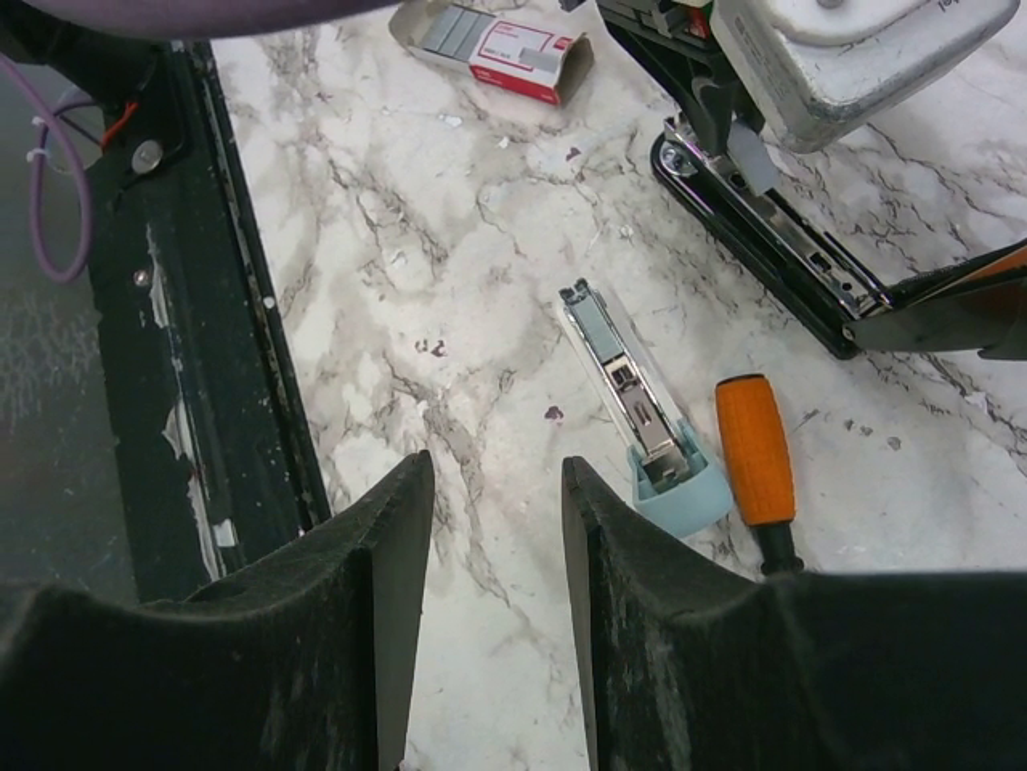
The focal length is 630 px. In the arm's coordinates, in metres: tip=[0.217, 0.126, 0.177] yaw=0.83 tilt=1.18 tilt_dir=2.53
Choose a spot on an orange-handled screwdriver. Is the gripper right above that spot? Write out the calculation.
Orange-handled screwdriver: at (758, 461)
Spot straight below the gripper: (616, 525)
Gap right in the image ≈ 0.065 m
Gap up in the image ≈ 0.022 m
Image right, in the arm's axes = (cos(yaw), sin(yaw)) = (cos(0.83), sin(0.83)) = (0.675, 0.738)
Image up, in the arm's axes = (-sin(yaw), cos(yaw)) = (-0.738, 0.675)
Move = gap right · image right + gap up · image up = 0.065 · (0.675, 0.738) + 0.022 · (-0.738, 0.675) = (0.028, 0.063) m
New position = tip + move = (0.217, 0.126) + (0.028, 0.063) = (0.245, 0.189) m
Distance to move = √(0.028² + 0.063²) = 0.069 m
Lined up (within 0.02 m)? 0.069 ≥ 0.02, so no
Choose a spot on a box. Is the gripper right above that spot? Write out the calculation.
Box: at (539, 63)
Spot straight below the gripper: (616, 525)
Gap right in the image ≈ -0.025 m
Gap up in the image ≈ 0.260 m
Image right, in the arm's axes = (cos(yaw), sin(yaw)) = (cos(0.83), sin(0.83)) = (0.675, 0.738)
Image up, in the arm's axes = (-sin(yaw), cos(yaw)) = (-0.738, 0.675)
Move = gap right · image right + gap up · image up = -0.025 · (0.675, 0.738) + 0.260 · (-0.738, 0.675) = (-0.209, 0.157) m
New position = tip + move = (0.217, 0.126) + (-0.209, 0.157) = (0.008, 0.283) m
Distance to move = √((-0.209)² + 0.157²) = 0.261 m
Lined up (within 0.02 m)? 0.261 ≥ 0.02, so no
